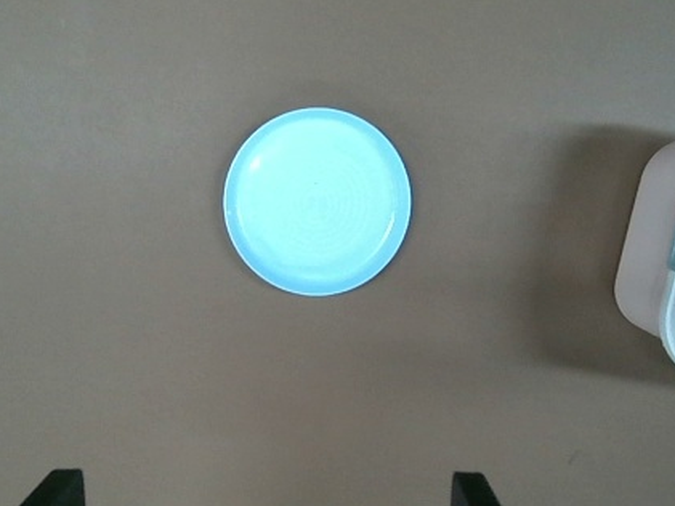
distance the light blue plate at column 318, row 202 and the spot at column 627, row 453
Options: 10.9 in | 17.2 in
17.2 in
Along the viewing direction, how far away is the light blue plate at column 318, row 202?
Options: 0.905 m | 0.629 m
0.629 m
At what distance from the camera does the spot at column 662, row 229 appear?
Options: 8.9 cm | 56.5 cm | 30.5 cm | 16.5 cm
56.5 cm
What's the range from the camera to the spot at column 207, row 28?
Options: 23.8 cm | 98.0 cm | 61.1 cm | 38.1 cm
61.1 cm
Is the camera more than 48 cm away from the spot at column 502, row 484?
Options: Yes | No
Yes
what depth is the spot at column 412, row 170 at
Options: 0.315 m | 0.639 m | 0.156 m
0.639 m
